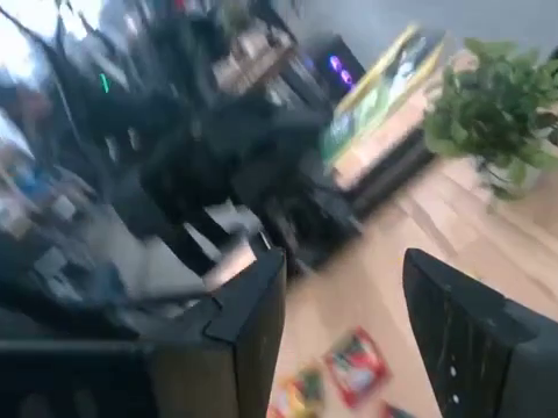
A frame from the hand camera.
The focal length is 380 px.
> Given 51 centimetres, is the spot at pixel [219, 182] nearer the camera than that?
yes
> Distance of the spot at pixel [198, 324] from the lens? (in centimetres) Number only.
6.6
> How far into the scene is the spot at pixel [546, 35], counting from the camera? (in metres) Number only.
1.696
